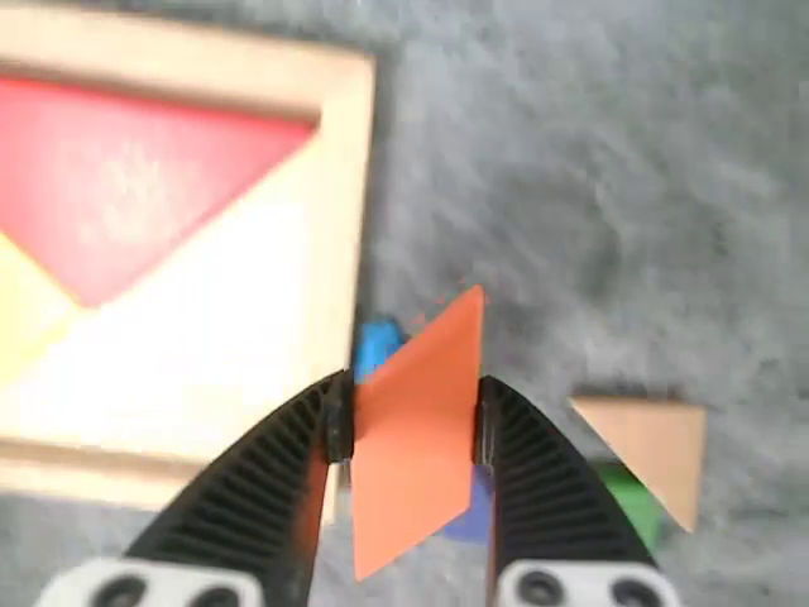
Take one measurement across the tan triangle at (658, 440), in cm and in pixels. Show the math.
True span ≈ 2.4 cm
Opposite edges: (629, 467), (698, 405)
Apparent span = sqrt((698 - 629)^2 + (467 - 405)^2) = 93 px
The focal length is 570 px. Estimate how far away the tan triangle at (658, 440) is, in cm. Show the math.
Depth = focal length * true span / apparent span = 570 * 2.4 / 93 = 14.7 cm
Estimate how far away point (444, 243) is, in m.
0.137
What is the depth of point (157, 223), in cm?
12.9
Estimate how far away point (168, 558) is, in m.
0.077
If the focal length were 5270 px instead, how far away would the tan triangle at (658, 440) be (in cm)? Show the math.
Depth = focal length * true span / apparent span = 5270 * 2.4 / 93 = 136.0 cm
